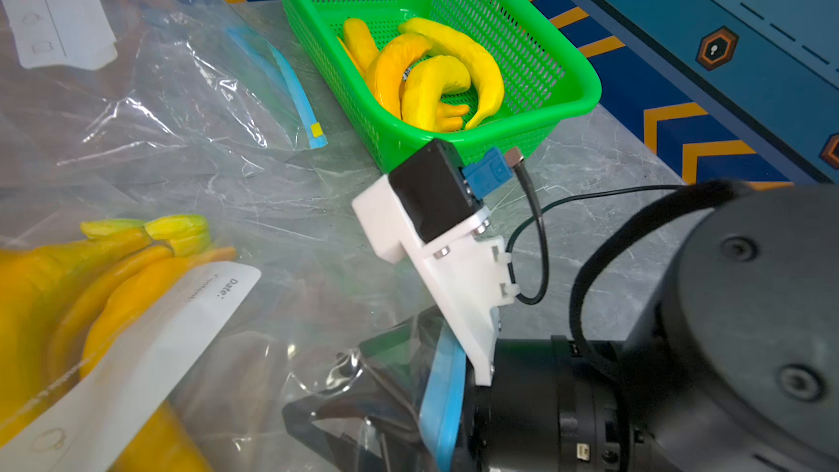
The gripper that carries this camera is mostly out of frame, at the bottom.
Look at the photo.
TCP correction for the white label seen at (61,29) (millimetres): left: 266, up: 134
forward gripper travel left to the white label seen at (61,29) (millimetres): 215
